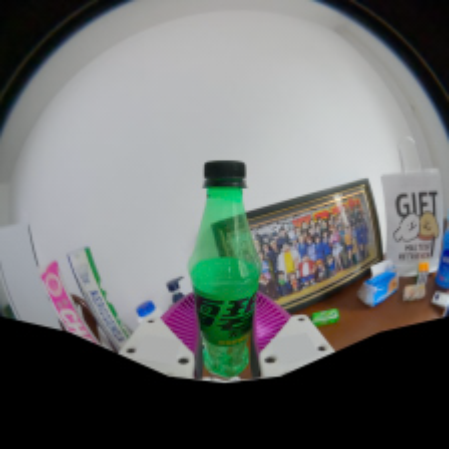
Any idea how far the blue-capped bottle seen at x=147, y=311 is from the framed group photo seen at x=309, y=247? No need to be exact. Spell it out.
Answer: Fifty-one centimetres.
